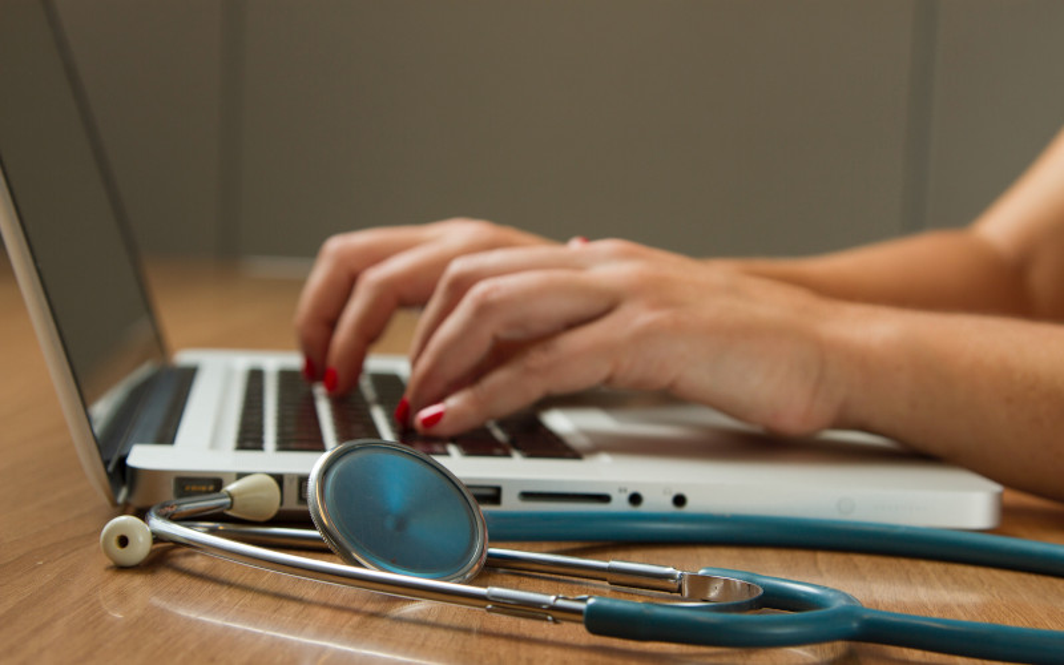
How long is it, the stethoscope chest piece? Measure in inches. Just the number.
1.8

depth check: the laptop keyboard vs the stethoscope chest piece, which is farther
laptop keyboard

